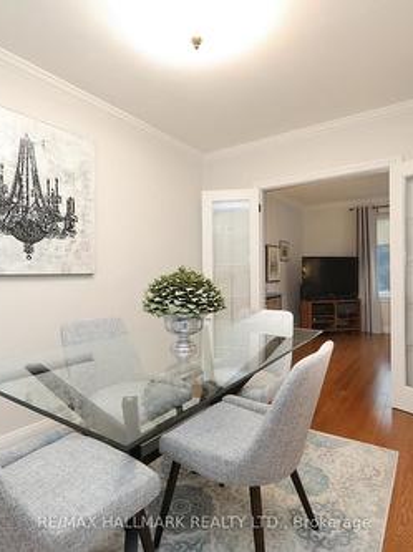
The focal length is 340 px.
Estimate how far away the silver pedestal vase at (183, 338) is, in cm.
200.8
